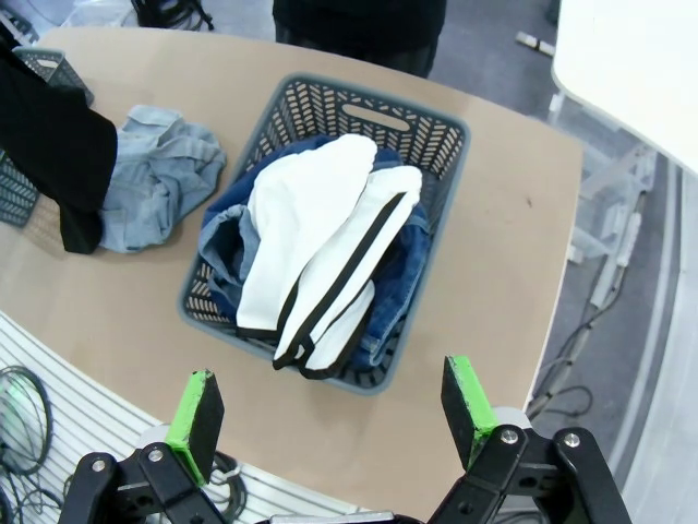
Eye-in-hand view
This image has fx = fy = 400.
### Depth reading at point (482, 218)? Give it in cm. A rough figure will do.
51 cm, roughly.

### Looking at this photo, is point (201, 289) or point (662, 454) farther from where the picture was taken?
Point (662, 454) is deeper.

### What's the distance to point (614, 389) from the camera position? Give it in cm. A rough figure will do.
Depth: 128 cm.

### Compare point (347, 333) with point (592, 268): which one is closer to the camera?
That's point (347, 333).

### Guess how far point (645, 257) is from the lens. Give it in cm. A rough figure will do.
Roughly 138 cm.

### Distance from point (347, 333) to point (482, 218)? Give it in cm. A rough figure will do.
About 26 cm.

